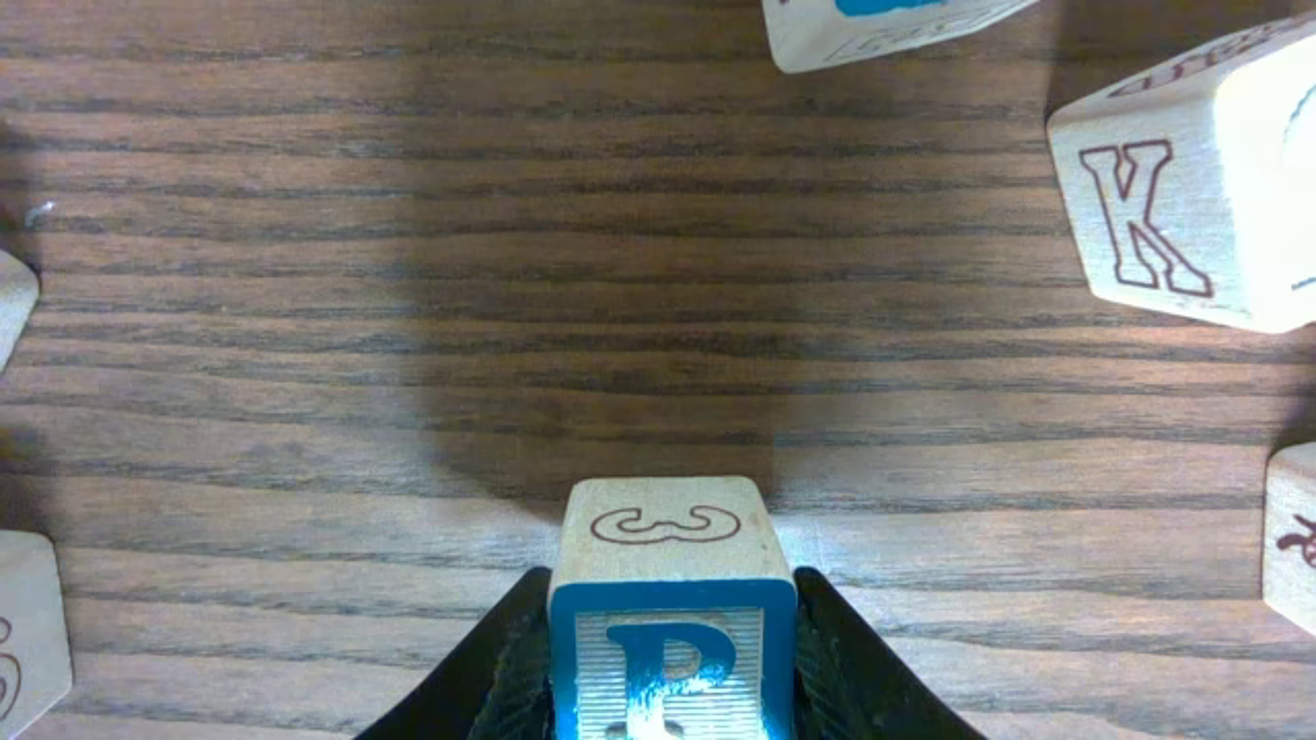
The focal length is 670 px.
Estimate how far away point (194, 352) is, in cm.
10.0
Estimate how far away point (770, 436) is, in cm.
10.6
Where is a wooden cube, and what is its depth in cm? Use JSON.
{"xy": [825, 31], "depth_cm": 7.3}
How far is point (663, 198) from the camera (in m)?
0.10
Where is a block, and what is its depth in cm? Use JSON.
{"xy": [673, 586], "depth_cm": 7.9}
